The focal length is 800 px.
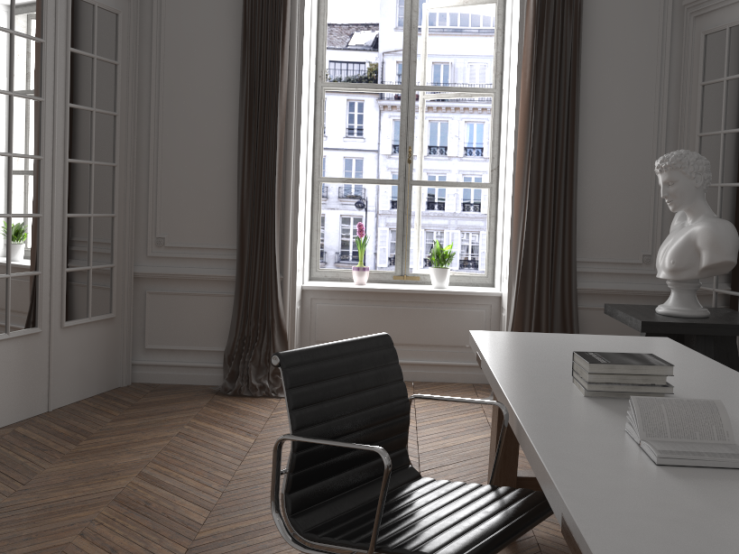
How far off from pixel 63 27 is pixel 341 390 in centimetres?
360

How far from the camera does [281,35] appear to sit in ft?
17.6

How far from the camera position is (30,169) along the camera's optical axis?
15.0ft

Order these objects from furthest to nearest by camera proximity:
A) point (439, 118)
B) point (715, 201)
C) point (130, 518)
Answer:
point (439, 118) → point (715, 201) → point (130, 518)

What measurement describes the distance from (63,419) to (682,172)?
12.4 ft

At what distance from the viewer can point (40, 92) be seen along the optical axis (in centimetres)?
460

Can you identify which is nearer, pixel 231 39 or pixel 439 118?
pixel 231 39

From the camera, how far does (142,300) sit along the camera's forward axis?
5.66 meters

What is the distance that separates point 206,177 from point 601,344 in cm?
322

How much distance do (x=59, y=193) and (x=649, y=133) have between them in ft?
12.7

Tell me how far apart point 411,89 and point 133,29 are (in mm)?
2066

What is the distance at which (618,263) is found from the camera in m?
5.51

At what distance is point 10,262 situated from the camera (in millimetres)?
4469

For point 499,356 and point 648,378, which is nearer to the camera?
point 648,378

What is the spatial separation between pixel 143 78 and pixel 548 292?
3.14 m

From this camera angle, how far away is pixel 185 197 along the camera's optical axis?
18.3ft

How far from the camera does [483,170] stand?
8.96 m

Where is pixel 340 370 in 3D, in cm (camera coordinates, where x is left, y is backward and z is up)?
(8, -215, -25)

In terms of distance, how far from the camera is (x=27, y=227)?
4.59 metres

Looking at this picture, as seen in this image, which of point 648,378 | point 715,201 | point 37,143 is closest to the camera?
point 648,378

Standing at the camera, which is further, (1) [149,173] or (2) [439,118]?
(2) [439,118]

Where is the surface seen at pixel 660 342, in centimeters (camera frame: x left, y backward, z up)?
(-126, -344, -28)

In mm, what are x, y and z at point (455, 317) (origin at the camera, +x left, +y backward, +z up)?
(-639, -5938, -298)
